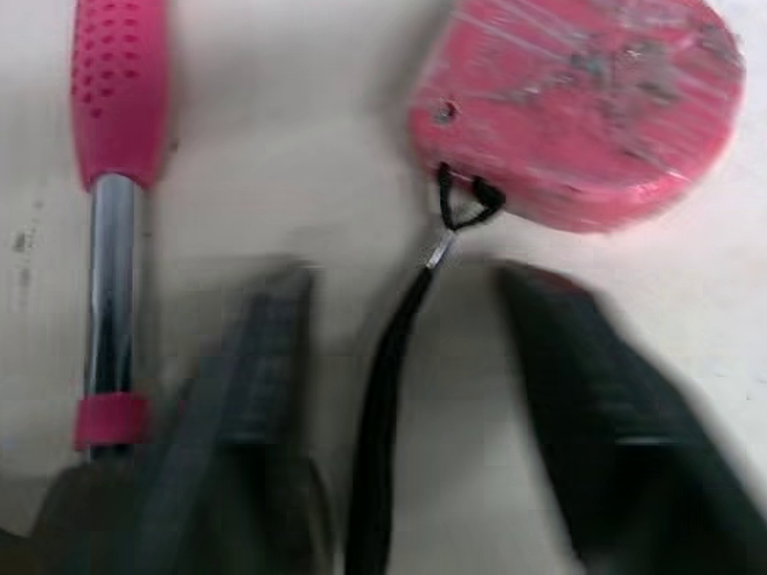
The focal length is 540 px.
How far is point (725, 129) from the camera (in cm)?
9.6
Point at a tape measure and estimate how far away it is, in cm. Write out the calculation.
Location: (585, 97)
Edge pixels: (438, 38), (725, 145)
Size in pixels = sqrt((725 - 438)^2 + (145 - 38)^2) = 306 px
Physical size ≈ 5.7 cm
Depth = focal length * physical size / size in pixels = 540 * 5.7 / 306 = 10.1 cm
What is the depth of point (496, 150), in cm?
9.7
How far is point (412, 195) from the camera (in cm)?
11.5
